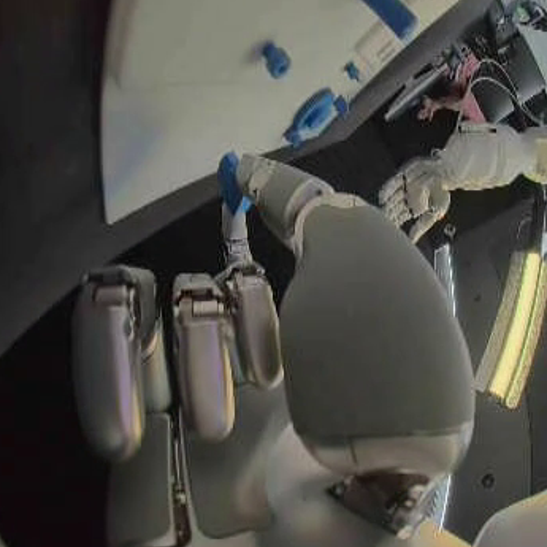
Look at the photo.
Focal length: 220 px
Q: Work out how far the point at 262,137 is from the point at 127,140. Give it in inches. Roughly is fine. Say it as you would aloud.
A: Seven inches.
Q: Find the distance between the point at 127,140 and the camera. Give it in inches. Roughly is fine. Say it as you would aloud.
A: Four inches.
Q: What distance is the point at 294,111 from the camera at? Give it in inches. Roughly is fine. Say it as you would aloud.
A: Nine inches.
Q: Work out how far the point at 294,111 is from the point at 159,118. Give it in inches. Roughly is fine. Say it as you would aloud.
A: Seven inches.
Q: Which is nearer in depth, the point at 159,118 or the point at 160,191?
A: The point at 159,118.
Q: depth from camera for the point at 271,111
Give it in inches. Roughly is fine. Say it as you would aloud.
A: Seven inches.
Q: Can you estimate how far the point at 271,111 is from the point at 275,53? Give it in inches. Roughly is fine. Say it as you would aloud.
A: Four inches.
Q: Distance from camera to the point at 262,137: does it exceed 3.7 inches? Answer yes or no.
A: Yes.
